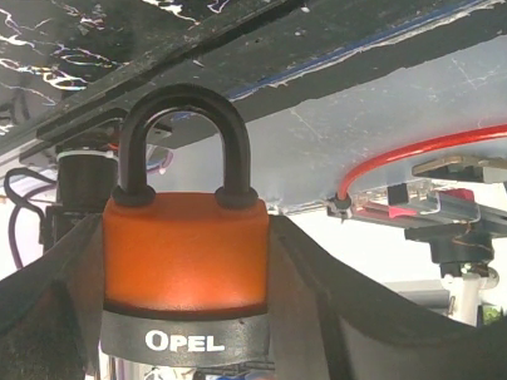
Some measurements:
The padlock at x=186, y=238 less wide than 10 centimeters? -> yep
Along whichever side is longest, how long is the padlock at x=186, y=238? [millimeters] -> 71 millimeters end to end.
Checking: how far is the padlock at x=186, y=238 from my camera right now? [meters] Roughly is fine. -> Close to 0.13 meters.
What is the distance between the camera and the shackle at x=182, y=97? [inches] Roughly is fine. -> Approximately 5 inches.
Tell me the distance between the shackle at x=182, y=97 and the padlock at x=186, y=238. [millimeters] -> About 35 millimeters apart.
